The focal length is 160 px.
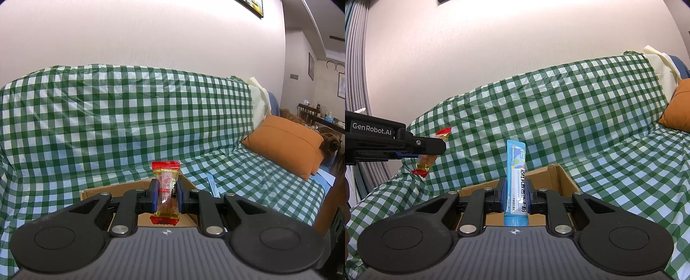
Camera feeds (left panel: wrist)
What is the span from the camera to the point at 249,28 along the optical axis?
96.1cm

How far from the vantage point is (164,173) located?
158 mm

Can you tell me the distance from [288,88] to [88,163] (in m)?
3.133

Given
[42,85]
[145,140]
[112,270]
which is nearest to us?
[112,270]

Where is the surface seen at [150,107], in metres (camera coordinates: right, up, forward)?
(-0.073, 0.155, 0.655)

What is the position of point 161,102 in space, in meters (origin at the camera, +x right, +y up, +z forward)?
(-0.027, 0.180, 0.676)

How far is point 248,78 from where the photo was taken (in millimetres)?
1127

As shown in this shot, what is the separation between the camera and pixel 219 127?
0.848 meters

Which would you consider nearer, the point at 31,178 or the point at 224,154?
the point at 31,178

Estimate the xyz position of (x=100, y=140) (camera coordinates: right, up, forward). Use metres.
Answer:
(-0.254, 0.015, 0.568)

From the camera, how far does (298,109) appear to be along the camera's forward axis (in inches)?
82.36

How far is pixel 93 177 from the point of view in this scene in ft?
1.836

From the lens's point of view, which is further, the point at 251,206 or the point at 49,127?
the point at 49,127

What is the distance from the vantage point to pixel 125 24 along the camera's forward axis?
23.64 inches

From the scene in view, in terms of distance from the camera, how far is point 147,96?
641mm

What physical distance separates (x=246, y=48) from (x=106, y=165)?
1.300 m

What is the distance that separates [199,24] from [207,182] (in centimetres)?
90.3

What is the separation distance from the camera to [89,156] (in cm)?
55.6

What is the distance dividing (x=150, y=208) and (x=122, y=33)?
2.637 feet

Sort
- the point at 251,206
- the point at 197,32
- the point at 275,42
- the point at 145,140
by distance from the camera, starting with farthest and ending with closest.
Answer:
the point at 275,42 → the point at 197,32 → the point at 145,140 → the point at 251,206

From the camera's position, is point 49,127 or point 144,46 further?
point 144,46

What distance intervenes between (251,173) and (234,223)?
0.743 metres

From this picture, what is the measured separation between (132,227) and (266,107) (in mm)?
1356
